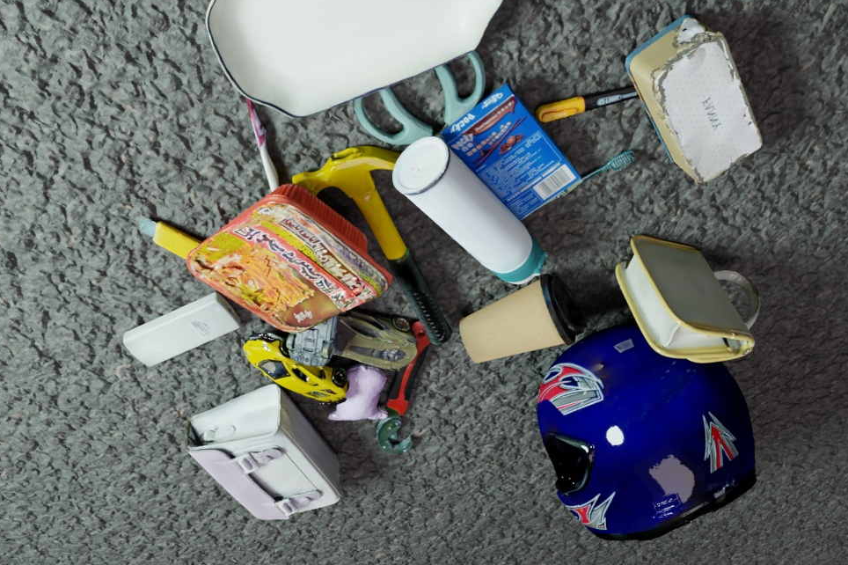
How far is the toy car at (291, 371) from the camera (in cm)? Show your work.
Opposite edges: (244, 343), (345, 395)
True size parallel to the image plane: about 14.4 cm
Apparent size = sqrt((345 - 244)^2 + (395 - 343)^2) = 114 px
Focal length: about 810 px
Distance = focal length * true size / apparent size = 810 * 14.4 / 114 = 102.3 cm
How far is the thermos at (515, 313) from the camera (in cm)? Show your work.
Opposite edges: (469, 356), (574, 299)
True size parallel to the image plane: about 15.0 cm
Apparent size = sqrt((574 - 469)^2 + (356 - 299)^2) = 119 px
Distance = focal length * true size / apparent size = 810 * 15.0 / 119 = 102.1 cm
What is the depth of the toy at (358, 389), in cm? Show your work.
Opposite edges: (328, 416), (386, 416)
True size parallel to the image plane: about 7.9 cm
Apparent size = 386 - 328 = 58 px
Distance = focal length * true size / apparent size = 810 * 7.9 / 58 = 110.3 cm
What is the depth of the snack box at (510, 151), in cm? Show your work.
Opposite edges: (475, 105), (550, 201)
True size parallel to the image plane: about 13.0 cm
Apparent size = sqrt((550 - 475)^2 + (201 - 105)^2) = 122 px
Distance = focal length * true size / apparent size = 810 * 13.0 / 122 = 86.3 cm
